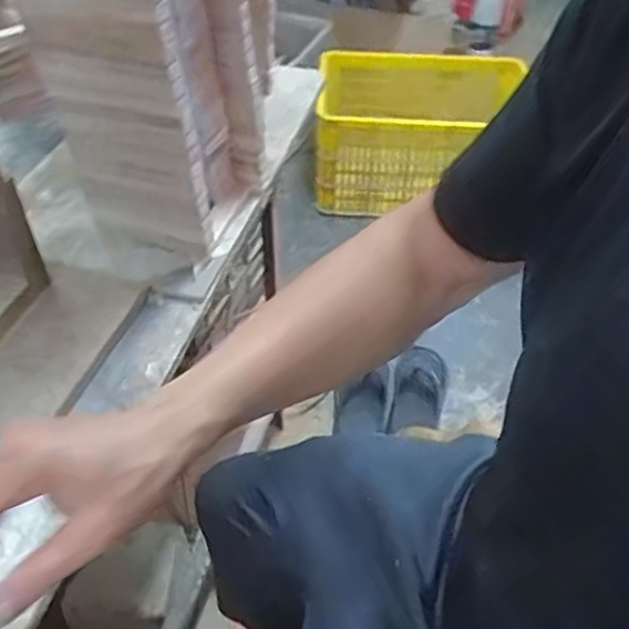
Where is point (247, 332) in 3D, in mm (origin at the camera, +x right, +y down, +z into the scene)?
(-46, 13, 458)

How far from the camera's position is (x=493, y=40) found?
2.282 m

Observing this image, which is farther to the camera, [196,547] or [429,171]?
[429,171]

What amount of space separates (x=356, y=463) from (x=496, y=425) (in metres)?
0.795

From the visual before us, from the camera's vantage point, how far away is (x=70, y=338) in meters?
0.653

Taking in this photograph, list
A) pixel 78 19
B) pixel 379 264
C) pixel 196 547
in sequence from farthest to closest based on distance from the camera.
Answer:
pixel 196 547 → pixel 78 19 → pixel 379 264

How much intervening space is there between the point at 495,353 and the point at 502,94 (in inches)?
31.22

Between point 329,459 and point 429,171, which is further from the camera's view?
point 429,171

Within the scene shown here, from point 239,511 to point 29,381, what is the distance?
25.0 centimetres

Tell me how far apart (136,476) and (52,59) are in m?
0.422

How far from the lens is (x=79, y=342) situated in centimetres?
65.7

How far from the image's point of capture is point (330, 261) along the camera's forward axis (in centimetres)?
47.6

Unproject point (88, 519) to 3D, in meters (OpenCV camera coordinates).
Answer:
(-0.122, 0.111, 0.358)

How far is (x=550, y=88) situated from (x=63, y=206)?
0.635m

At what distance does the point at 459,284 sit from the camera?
1.581 ft

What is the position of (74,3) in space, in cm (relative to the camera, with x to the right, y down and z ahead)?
(-20.4, -26.4, 56.5)

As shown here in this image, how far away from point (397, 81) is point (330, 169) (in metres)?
0.345

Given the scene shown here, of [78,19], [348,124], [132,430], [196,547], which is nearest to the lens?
[132,430]

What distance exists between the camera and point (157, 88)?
60.8 cm

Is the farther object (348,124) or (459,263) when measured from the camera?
(348,124)

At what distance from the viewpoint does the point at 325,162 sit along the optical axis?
170.1 cm

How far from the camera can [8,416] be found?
0.586 metres

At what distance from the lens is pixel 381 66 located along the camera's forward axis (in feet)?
5.920
